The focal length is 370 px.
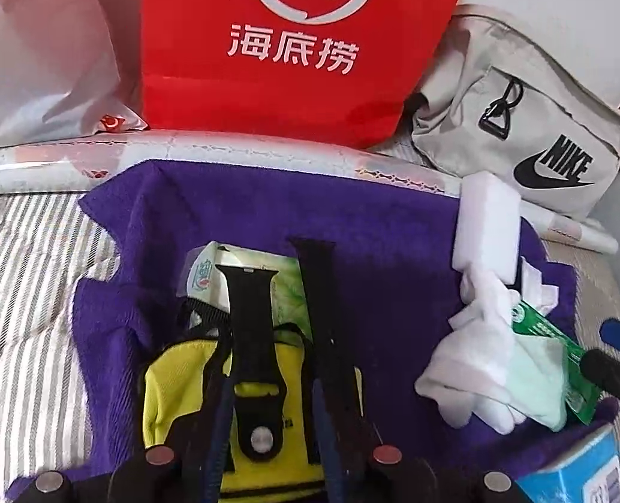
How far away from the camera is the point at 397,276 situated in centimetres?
25.8

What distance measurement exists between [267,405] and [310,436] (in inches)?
1.01

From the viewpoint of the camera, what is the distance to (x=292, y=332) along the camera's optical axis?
173mm

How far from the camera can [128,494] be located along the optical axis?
54 millimetres

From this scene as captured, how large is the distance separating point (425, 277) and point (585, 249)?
1.142ft

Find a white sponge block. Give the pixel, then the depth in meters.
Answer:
(485, 224), 0.255 meters

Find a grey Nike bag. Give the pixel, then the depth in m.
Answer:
[518, 128], 0.304 m

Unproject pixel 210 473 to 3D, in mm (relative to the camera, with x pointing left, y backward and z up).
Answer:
(21, -69, -49)

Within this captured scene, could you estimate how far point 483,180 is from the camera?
0.265 metres

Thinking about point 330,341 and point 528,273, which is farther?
point 528,273

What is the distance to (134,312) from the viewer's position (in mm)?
149

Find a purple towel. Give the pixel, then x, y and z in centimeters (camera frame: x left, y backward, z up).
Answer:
(399,260), at (-6.6, -26.7, -0.6)

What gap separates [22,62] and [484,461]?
1.245ft

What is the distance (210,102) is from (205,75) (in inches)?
1.00

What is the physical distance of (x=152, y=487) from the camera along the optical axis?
0.058 metres

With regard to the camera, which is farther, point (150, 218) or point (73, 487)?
point (150, 218)

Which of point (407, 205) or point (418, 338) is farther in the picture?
point (407, 205)

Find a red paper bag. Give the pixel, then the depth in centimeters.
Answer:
(303, 8), 21.8 centimeters

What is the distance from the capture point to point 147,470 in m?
0.063

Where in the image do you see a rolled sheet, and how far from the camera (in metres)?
(39, 170), 0.193 metres

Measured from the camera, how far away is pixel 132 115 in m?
0.273

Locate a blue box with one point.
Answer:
(584,493)

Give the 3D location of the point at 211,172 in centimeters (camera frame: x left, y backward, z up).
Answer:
(6.0, -22.2, 5.0)
